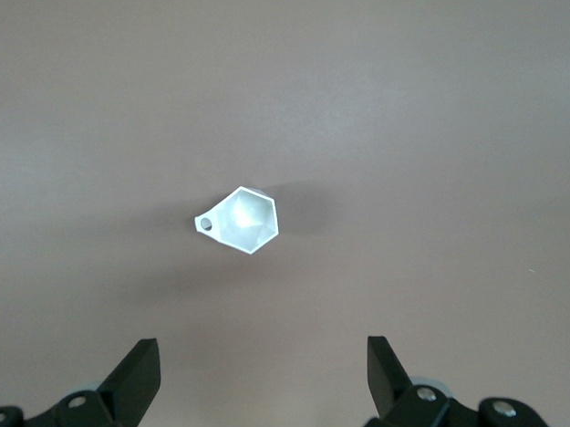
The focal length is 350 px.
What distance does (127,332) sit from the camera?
56.8 cm

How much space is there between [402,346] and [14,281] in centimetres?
62.9

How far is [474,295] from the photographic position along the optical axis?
22.16 inches

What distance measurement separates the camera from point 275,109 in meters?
0.512

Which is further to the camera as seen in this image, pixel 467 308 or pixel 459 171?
pixel 467 308

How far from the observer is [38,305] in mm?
558

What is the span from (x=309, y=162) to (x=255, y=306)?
0.790ft

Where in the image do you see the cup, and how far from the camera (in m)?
(238, 221), 0.525 m

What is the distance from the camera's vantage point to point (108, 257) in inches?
21.52

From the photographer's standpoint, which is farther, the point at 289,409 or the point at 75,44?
the point at 289,409

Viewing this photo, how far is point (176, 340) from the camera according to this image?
57.1 centimetres

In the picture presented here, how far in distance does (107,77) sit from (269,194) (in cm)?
28.6

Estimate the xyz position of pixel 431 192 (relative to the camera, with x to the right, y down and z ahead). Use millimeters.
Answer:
(223, -31, 534)

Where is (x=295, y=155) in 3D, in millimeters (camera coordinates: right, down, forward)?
(16, -86, 524)

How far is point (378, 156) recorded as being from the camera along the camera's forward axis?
524 millimetres

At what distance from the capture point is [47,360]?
574 mm

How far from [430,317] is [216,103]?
47.3cm

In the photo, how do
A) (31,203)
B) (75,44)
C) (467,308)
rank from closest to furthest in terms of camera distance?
(75,44)
(31,203)
(467,308)
